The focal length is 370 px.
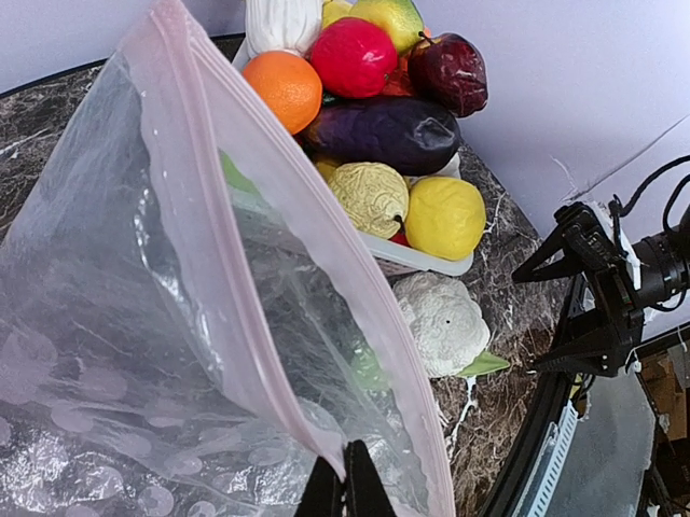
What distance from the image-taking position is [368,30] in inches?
10.74

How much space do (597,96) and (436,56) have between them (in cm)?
49.3

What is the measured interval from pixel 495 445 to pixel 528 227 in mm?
442

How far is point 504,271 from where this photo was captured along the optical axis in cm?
54.6

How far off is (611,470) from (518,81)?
0.79 meters

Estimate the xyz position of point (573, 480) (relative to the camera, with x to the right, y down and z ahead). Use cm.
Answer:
(37.2, 34.7, 42.5)

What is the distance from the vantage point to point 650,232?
0.56 meters

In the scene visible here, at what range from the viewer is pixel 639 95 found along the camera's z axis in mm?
471

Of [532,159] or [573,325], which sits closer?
[573,325]

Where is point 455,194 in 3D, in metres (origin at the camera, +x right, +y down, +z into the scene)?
(0.099, -0.054, 0.293)

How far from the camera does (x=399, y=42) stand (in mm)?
298

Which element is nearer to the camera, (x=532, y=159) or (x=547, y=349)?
(x=547, y=349)

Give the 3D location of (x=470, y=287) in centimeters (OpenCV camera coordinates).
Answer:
(18.5, 3.8, 48.7)

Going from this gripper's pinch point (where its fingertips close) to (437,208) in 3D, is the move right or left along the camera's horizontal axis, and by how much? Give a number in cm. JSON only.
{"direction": "right", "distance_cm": 8.0}

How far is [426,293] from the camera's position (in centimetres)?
35.5

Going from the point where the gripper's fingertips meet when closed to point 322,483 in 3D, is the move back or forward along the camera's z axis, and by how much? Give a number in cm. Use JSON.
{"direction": "back", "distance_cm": 2.2}

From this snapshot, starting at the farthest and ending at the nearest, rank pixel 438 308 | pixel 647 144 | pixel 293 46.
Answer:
pixel 647 144, pixel 438 308, pixel 293 46

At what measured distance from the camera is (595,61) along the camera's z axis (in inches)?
19.64

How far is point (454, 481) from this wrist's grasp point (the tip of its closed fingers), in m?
0.33

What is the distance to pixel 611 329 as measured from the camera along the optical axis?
22.0 cm

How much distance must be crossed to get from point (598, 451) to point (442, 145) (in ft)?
2.02

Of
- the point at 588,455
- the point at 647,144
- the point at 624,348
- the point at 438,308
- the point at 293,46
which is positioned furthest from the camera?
the point at 647,144

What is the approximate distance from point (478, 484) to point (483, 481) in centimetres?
1.0

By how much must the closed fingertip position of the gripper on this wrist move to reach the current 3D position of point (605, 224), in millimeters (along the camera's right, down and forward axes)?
(178, -78, 109)

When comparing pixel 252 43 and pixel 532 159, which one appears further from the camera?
pixel 532 159

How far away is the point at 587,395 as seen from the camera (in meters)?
0.52

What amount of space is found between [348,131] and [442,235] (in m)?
0.12
